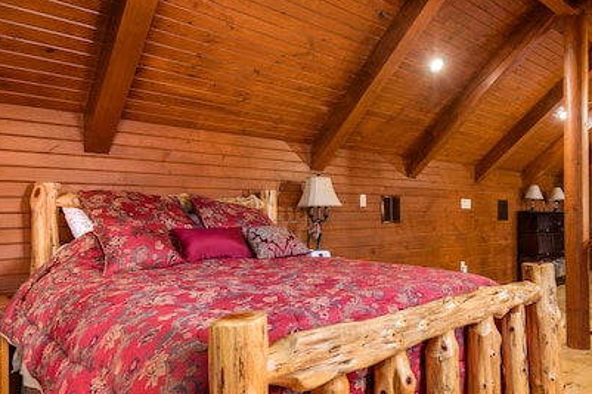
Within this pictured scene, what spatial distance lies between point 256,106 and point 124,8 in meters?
1.32

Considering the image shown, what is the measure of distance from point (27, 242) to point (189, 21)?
168 cm

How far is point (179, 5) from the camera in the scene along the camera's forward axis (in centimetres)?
285

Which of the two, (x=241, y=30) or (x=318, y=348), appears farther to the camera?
(x=241, y=30)

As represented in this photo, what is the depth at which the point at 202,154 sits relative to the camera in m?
3.63

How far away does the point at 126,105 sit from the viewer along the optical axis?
3.24 m

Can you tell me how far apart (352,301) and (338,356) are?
1.38 feet

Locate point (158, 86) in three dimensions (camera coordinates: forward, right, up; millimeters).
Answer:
(3220, -922, 754)

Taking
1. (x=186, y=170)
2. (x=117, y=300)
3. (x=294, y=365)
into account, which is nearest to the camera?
(x=294, y=365)

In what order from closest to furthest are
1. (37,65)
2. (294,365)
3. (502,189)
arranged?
(294,365)
(37,65)
(502,189)

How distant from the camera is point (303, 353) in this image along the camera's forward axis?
1014 millimetres

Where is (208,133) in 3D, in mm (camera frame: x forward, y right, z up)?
(3680, -675, 500)

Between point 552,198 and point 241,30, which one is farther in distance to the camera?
point 552,198

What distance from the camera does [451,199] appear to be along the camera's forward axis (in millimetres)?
5547

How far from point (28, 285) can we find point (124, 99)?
1229 mm

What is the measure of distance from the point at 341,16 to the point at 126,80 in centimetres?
158

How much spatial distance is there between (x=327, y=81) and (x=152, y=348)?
3002mm

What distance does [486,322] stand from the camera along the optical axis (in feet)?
4.89

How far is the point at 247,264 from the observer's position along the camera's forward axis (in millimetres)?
2497

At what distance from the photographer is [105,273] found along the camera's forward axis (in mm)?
2277

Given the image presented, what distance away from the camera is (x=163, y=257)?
2476mm

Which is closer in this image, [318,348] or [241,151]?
[318,348]

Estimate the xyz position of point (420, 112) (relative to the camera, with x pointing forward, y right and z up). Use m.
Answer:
(4.58, 1.31, 0.88)
